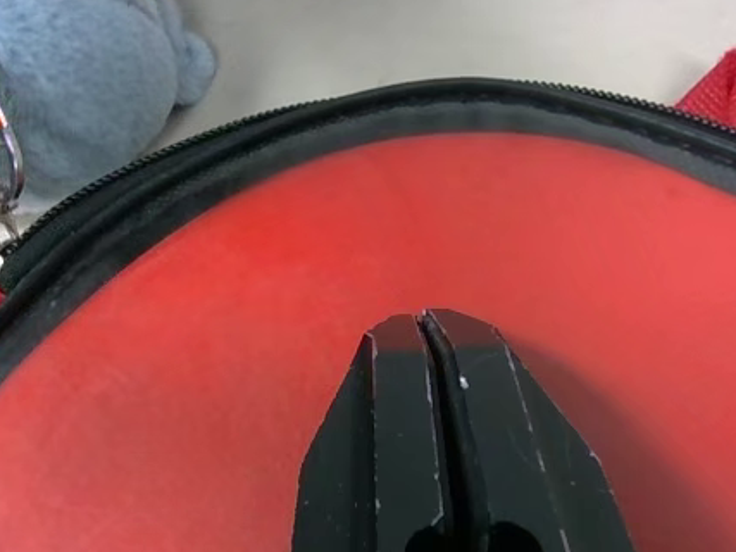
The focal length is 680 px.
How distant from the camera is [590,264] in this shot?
0.11 meters

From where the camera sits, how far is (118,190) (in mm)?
114

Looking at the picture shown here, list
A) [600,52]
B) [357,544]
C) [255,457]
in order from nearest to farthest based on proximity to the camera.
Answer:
1. [357,544]
2. [255,457]
3. [600,52]

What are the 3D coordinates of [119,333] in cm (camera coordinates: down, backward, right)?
(0.9, -10.6, -3.9)

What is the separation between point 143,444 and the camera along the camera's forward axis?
0.10m

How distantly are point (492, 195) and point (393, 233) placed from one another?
0.02m

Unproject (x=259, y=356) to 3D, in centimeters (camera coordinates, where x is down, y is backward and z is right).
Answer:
(1.2, -10.5, -1.7)

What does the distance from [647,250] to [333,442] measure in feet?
0.23

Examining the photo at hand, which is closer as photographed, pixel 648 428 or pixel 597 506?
pixel 597 506

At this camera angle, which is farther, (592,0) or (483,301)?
(592,0)

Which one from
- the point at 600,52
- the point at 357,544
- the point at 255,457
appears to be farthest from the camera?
the point at 600,52

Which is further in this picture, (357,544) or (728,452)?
(728,452)

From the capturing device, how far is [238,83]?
169 mm

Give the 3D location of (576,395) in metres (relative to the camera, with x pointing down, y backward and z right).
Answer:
(0.018, -0.103, 0.031)

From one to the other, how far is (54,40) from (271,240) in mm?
58

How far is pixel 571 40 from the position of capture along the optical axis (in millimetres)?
162

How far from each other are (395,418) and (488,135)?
0.07 m

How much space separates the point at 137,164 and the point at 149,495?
0.183ft

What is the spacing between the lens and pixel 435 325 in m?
0.09

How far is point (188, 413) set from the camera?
10.1 centimetres

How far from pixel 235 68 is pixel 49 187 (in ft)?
0.19

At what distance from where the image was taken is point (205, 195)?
0.388ft

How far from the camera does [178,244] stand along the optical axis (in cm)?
11.3
